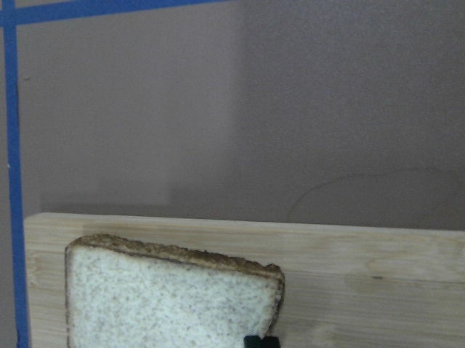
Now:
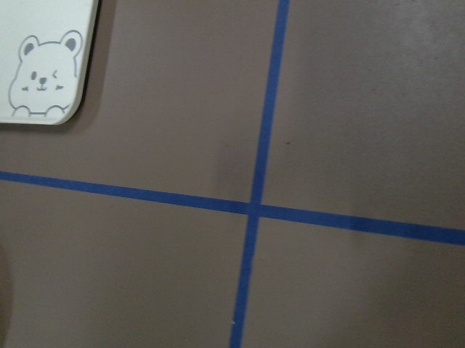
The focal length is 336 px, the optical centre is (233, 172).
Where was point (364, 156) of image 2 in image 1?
out of view
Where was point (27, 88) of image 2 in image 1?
out of view
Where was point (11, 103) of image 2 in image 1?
out of view
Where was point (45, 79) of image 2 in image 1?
out of view
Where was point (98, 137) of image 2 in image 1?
out of view
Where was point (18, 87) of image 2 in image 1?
out of view
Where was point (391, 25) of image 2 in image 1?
out of view
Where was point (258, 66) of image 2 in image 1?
out of view
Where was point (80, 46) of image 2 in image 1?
out of view
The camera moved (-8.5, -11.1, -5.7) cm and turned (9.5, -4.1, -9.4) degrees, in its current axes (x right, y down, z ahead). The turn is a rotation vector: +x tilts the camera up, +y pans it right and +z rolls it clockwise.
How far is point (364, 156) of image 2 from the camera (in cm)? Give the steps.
Match in image 1: out of view, so can't triangulate
Depth ≈ 25.5 cm
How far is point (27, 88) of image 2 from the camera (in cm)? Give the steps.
Match in image 1: out of view, so can't triangulate
Depth ≈ 37.4 cm
